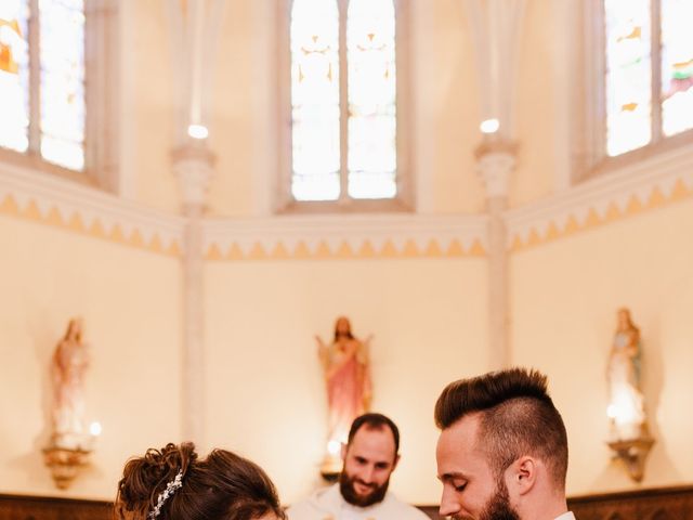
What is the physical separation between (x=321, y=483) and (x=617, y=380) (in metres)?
3.50

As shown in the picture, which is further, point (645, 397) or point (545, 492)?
point (645, 397)

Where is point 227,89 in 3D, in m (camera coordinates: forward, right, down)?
(14.52, -1.41, -2.03)

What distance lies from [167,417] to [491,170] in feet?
14.9

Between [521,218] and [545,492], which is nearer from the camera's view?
[545,492]

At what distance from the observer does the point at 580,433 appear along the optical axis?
1251cm

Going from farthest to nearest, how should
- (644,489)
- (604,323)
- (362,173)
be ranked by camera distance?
1. (362,173)
2. (604,323)
3. (644,489)

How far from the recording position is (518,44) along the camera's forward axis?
46.3 feet

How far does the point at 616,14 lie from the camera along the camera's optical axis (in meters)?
13.6

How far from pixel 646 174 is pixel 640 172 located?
0.08 metres

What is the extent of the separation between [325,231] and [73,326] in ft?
10.6

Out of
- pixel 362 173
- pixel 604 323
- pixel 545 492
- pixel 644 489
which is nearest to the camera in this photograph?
pixel 545 492

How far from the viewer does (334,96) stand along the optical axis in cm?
1480

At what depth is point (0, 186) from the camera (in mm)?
12102

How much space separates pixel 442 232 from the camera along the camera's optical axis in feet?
45.5

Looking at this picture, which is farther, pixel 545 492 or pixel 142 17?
pixel 142 17

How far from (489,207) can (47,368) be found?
5186 millimetres

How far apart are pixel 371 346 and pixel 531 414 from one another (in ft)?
34.9

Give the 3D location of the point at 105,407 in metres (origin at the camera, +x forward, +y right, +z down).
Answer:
(12.77, -2.52, 1.55)

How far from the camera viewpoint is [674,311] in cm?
1171

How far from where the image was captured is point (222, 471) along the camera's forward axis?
8.21ft

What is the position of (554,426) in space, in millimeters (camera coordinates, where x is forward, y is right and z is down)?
(3045, 521, 415)

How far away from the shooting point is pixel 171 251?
546 inches
